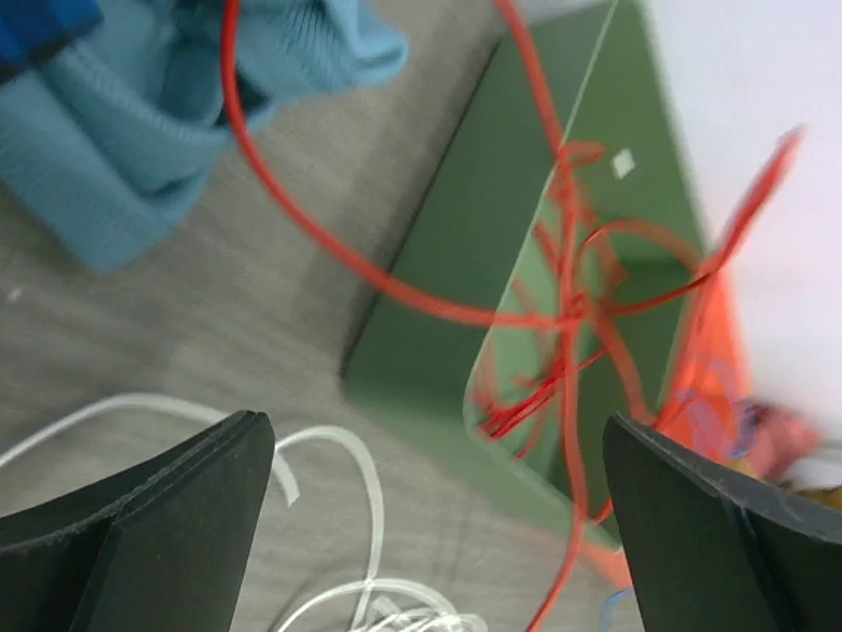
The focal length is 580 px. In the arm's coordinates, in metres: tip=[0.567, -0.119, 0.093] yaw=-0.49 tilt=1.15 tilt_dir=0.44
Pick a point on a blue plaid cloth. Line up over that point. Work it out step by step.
Blue plaid cloth: pixel (19, 33)
Spot straight below the gripper: (265, 406)
Error right in the picture: about -0.081 m
Error up in the picture: about 0.073 m
Picture right, in the arm's axes = (cos(yaw), sin(yaw)) = (cos(-0.49), sin(-0.49)) = (0.882, -0.471)
Picture up, in the arm's axes = (-sin(yaw), cos(yaw)) = (0.471, 0.882)
Move = error right * picture right + error up * picture up = -0.081 * (0.882, -0.471) + 0.073 * (0.471, 0.882) = (-0.037, 0.103) m
Target = tip + move = (0.567, -0.119) + (-0.037, 0.103) = (0.530, -0.016) m
Length of the move = sqrt((-0.037)^2 + 0.103^2) = 0.109 m
Lined up before moving (within 0.02 m)? 0.109 >= 0.02, so no
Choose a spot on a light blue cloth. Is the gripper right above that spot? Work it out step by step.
Light blue cloth: pixel (104, 139)
Spot straight below the gripper: (265, 406)
Error right in the picture: about -0.058 m
Error up in the picture: about 0.066 m
Picture right, in the arm's axes = (cos(yaw), sin(yaw)) = (cos(-0.49), sin(-0.49)) = (0.882, -0.471)
Picture up, in the arm's axes = (-sin(yaw), cos(yaw)) = (0.471, 0.882)
Move = error right * picture right + error up * picture up = -0.058 * (0.882, -0.471) + 0.066 * (0.471, 0.882) = (-0.020, 0.086) m
Target = tip + move = (0.567, -0.119) + (-0.020, 0.086) = (0.547, -0.033) m
Length of the move = sqrt((-0.020)^2 + 0.086^2) = 0.088 m
Lined up (within 0.02 m)? 0.088 >= 0.02, so no
